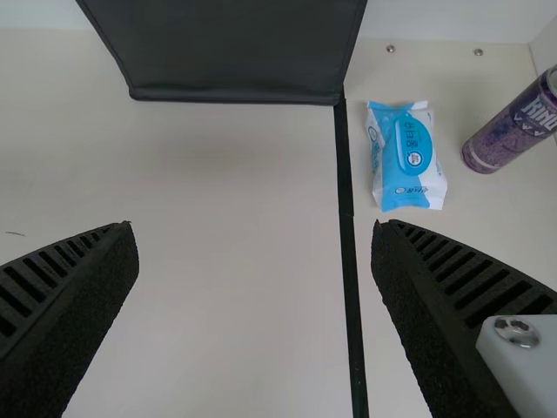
Along the camera's viewing axis, the spot at pixel [312, 30] is 15 inches out.
Measured from the camera, the closer of the spot at pixel [92, 51] and the spot at pixel [6, 198] is the spot at pixel [6, 198].
The distance from the camera to the spot at pixel [488, 37] comes out to 21 inches.
Between the spot at pixel [212, 325] and the spot at pixel [258, 106], the object deeper in the scene is the spot at pixel [258, 106].
The spot at pixel [475, 158] and the spot at pixel [212, 325] sit about 16 inches from each other.
The spot at pixel [475, 158] has a depth from the camera of 18 inches.
As the crow flies, the spot at pixel [92, 51] to the spot at pixel [6, 198] is 10 inches.
